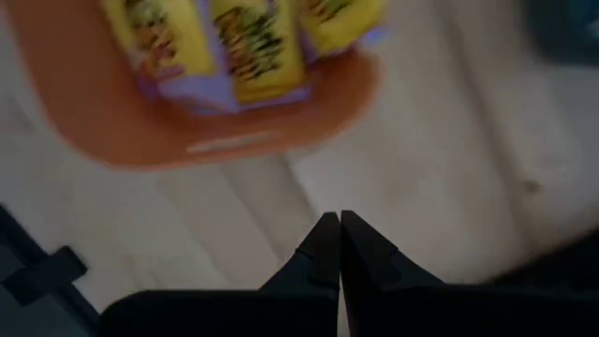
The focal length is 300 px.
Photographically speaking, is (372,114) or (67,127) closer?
(67,127)

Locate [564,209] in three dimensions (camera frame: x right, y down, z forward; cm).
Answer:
(20.4, 3.0, 23.3)

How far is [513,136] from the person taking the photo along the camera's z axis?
21.7 cm

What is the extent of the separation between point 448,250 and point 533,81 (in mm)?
135

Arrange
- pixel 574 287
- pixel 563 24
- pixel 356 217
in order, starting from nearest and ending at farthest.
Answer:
pixel 356 217
pixel 563 24
pixel 574 287

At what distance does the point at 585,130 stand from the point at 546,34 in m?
0.08

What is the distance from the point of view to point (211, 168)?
217 mm

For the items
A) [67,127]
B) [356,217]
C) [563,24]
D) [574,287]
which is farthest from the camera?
[574,287]

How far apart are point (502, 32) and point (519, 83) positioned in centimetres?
3.7

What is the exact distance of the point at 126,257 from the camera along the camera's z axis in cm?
23.3

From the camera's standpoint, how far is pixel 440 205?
229 millimetres

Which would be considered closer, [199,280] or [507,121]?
[507,121]

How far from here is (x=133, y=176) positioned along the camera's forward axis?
0.22 meters

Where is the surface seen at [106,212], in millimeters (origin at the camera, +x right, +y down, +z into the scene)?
(-145, 30, 223)

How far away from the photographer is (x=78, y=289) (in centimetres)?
23.9

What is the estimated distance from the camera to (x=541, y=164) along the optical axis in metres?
0.22

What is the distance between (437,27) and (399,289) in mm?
196

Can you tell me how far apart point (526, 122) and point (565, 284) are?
0.13 metres

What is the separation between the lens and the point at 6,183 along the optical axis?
8.46 inches

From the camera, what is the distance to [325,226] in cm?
9.0

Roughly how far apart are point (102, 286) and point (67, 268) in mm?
29

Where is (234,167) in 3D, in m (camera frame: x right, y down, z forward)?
(-0.048, -0.003, 0.217)

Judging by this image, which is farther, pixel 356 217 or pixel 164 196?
pixel 164 196
